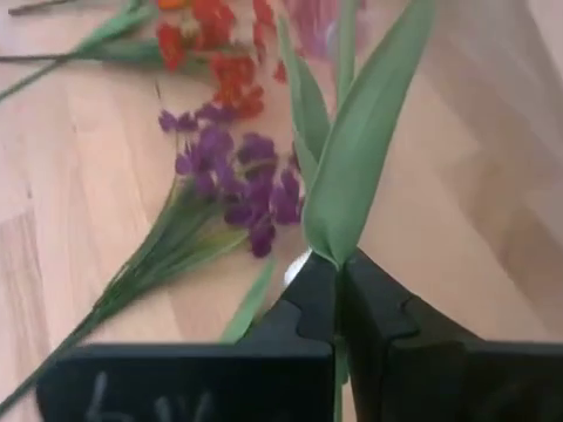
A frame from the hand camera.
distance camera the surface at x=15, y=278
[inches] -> 12
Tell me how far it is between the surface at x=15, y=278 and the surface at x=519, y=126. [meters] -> 0.44
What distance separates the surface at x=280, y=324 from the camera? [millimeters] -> 65
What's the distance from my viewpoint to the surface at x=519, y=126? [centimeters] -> 32
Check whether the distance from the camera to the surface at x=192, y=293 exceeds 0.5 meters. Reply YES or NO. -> NO
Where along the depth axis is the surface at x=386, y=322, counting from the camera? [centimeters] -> 7
